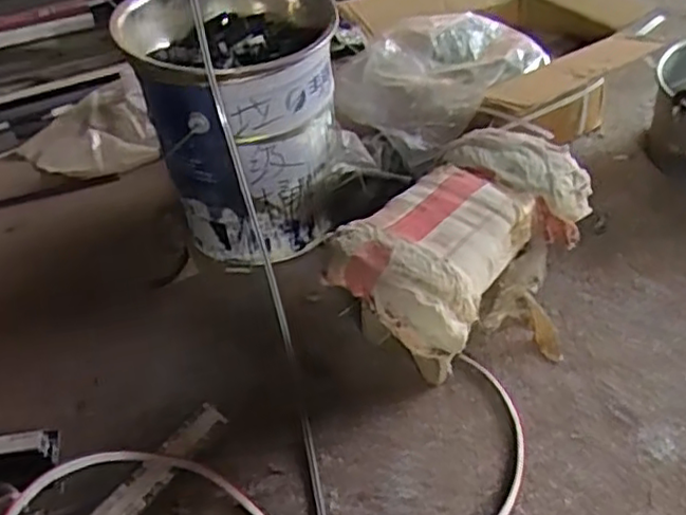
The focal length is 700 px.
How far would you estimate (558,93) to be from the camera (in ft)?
3.58

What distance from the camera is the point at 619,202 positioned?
1.20 metres

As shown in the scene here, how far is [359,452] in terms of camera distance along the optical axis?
0.88 m

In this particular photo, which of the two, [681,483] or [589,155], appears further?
[589,155]

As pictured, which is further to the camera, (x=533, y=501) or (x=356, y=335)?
(x=356, y=335)

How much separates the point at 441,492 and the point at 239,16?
78.4cm

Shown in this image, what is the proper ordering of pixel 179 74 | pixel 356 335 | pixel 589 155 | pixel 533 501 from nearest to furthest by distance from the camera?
pixel 533 501 → pixel 179 74 → pixel 356 335 → pixel 589 155

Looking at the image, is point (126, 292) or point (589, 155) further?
point (589, 155)

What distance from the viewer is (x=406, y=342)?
0.82m

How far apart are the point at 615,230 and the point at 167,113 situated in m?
0.73

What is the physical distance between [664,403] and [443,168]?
41.9cm

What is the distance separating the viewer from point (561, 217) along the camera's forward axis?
912 mm

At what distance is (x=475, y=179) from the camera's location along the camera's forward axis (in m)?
0.94

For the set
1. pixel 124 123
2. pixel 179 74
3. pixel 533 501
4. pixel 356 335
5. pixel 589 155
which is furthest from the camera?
pixel 124 123

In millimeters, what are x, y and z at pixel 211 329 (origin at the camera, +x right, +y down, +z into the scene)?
(-198, 108, 1064)

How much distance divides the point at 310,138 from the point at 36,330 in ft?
1.90

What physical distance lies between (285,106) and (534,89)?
0.41 metres

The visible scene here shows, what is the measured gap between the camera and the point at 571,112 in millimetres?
1295

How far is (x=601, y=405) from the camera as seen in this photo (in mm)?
905

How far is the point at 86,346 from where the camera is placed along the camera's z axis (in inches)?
44.27

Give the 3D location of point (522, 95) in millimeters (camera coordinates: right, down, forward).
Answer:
(272, -245, 1060)

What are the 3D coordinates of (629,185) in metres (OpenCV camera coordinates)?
(0.507, -0.127, 1.240)

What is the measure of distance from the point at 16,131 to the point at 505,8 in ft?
3.51
